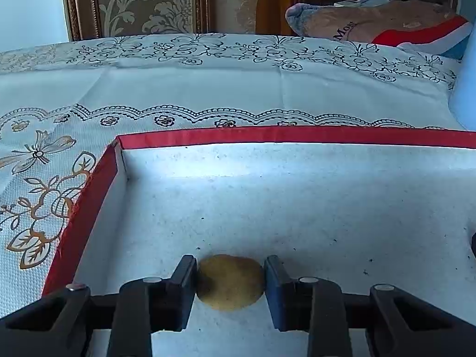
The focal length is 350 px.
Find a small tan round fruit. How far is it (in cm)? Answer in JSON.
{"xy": [229, 281], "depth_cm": 14.0}
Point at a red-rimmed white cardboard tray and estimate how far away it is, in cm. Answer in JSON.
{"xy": [358, 208], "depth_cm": 20.8}
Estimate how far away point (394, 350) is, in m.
0.060
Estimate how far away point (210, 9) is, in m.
0.988
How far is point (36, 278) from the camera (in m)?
0.167
